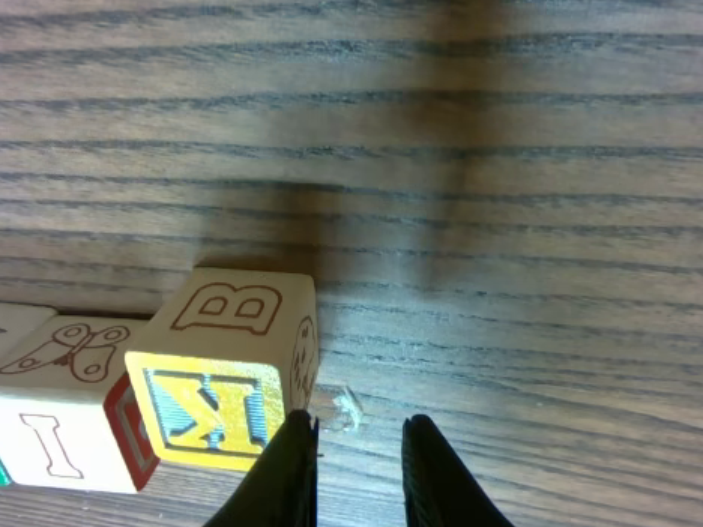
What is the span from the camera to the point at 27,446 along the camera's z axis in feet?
0.356

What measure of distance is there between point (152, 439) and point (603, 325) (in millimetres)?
100

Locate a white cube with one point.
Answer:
[56, 404]

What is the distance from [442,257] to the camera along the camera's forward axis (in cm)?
10.5

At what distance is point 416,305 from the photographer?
4.42 inches

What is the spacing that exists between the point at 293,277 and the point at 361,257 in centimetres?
1.6

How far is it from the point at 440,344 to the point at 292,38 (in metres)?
0.074

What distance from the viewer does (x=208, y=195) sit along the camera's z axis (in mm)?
106

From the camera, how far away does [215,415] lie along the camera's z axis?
0.315 ft

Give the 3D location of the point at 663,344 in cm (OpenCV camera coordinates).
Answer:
(7.1, 1.9, 10.8)

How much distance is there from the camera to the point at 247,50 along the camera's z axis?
89 millimetres

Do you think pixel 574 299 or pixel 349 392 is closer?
pixel 574 299

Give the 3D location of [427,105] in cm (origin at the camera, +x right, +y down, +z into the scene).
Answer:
(1.4, -2.9, 9.0)

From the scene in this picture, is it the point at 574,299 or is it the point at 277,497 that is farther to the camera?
the point at 574,299

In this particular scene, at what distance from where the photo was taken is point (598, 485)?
135 mm

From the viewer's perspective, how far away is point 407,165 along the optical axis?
96 mm

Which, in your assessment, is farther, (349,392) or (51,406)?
(349,392)

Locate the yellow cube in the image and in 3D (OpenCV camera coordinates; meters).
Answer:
(221, 374), at (-0.024, 0.021, 0.091)

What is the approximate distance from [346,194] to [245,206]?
0.073 ft
